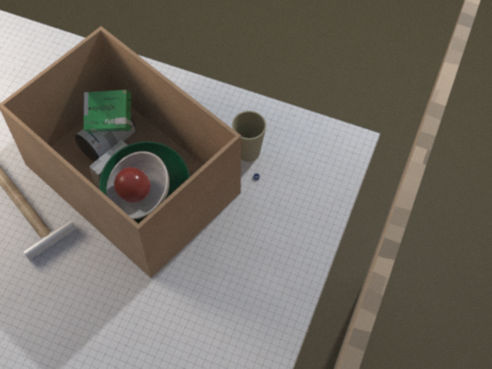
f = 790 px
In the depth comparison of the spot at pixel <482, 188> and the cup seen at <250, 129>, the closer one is the cup seen at <250, 129>.
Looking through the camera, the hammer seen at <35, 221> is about 1.6 meters away.
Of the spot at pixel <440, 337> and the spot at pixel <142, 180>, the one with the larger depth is the spot at pixel <440, 337>.
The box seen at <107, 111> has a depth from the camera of 1.6 meters.
